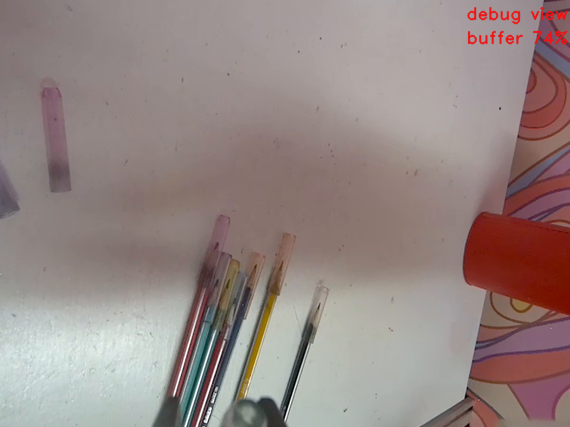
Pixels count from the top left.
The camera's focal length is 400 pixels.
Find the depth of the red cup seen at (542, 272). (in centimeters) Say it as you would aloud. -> fifty-six centimetres
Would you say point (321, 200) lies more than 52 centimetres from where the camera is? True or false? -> false
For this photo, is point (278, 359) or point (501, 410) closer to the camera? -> point (278, 359)
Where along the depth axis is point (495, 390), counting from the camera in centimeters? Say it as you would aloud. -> seventy-five centimetres
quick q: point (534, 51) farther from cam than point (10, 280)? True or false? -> true
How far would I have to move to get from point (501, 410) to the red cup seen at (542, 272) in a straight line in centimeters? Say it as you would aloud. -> thirty centimetres
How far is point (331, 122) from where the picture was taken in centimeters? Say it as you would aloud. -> thirty-four centimetres
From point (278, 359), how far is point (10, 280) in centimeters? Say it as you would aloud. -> twenty-three centimetres
